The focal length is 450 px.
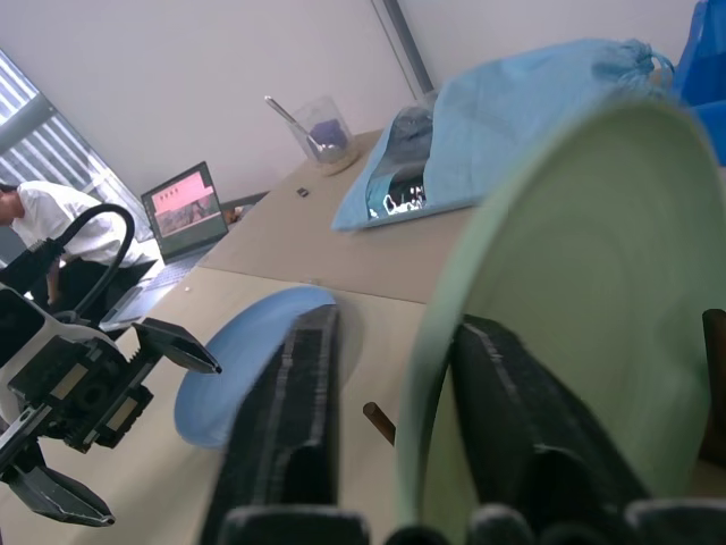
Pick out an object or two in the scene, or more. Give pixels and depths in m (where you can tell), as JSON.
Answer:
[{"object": "laptop", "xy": [182, 210], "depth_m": 1.058}, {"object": "person", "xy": [34, 215]}]

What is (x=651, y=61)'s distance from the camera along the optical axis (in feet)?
1.345

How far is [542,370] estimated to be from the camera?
0.072 metres

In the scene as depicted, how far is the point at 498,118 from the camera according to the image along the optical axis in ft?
1.685

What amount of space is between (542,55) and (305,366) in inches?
21.67

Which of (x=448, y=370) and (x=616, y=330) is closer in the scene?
(x=448, y=370)

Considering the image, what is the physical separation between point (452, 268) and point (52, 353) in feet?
0.771

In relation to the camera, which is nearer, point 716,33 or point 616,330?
point 616,330

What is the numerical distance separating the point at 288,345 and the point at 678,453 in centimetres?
18.6

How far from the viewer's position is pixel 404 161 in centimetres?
58.3

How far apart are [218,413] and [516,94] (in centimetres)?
47.6

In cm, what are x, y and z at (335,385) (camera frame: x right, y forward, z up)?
(-0.3, 7.0, -1.8)

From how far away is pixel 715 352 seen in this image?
0.165 metres

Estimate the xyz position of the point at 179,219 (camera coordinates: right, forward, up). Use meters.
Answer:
(-0.418, 1.070, 0.126)

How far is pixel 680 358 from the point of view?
0.591 ft

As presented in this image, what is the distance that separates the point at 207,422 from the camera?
16.90 inches

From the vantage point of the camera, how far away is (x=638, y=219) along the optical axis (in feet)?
0.509

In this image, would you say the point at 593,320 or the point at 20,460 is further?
the point at 20,460
